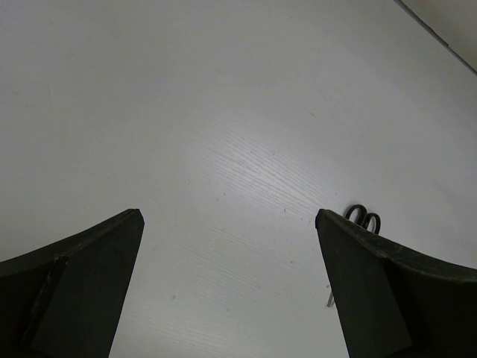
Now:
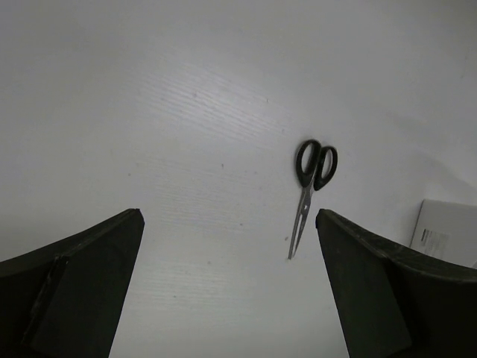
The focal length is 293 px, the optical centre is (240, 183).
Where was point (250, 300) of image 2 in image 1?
[289, 335]
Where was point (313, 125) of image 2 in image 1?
[361, 193]
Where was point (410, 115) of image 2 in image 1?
[450, 203]
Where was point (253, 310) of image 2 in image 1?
[290, 347]
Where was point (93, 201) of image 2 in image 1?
[188, 214]
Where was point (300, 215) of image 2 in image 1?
hidden
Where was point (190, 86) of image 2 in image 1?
[271, 146]
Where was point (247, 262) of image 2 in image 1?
[291, 298]
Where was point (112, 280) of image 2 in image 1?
on the gripper
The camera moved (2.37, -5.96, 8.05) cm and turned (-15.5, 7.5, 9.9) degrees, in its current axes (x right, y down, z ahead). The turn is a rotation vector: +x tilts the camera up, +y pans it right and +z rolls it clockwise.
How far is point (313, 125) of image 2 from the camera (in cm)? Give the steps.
Same point in image 1: (361, 193)
Lens distortion: small
Corrected for the turn = (361, 193) rotated by (15.5, -7.5, -9.9) degrees = (315, 96)
Parallax in y = 96 − 125 = -29 px
Pixels from centre = 96 − 183 = -87 px
Depth = (focal length × move down − pixels from centre × move ahead) ÷ parallax = (293 × (-5.96) − (-87) × 8.05) ÷ (-29) = (-1746.28 − (-700.35)) ÷ (-29) = -1045.93 ÷ (-29) = 36.1 cm
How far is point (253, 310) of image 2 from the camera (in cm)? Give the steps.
Same point in image 1: (290, 347)
Lens distortion: small
Corrected for the turn = (290, 347) rotated by (15.5, -7.5, -9.9) degrees = (266, 247)
Parallax in y = 247 − 310 = -63 px
Pixels from centre = 247 − 183 = 64 px
Depth = (focal length × move down − pixels from centre × move ahead) ÷ parallax = (293 × (-5.96) − 64 × 8.05) ÷ (-63) = (-1746.28 − 515.2) ÷ (-63) = -2261.48 ÷ (-63) = 35.9 cm
